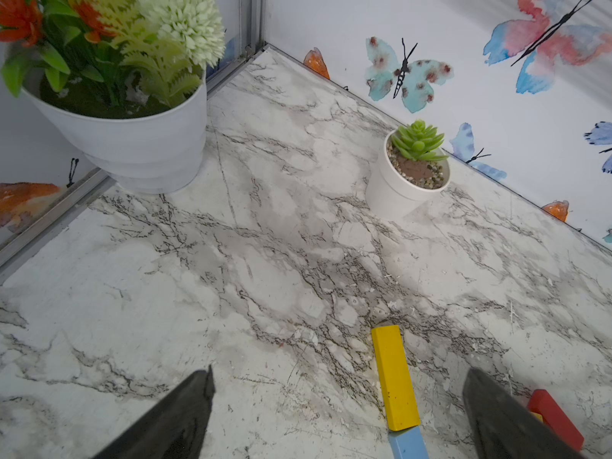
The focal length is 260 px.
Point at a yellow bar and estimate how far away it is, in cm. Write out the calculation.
Location: (399, 400)
Edges: (380, 380), (409, 374)
Size in pixels = √((409 − 380)² + (380 − 374)²) = 30 px
Physical size ≈ 3.2 cm
Depth = focal length × physical size ÷ size in pixels = 260 × 3.2 ÷ 30 = 27.7 cm
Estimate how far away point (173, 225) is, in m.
0.281
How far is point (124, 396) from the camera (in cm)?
21.4
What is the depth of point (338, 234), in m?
0.337
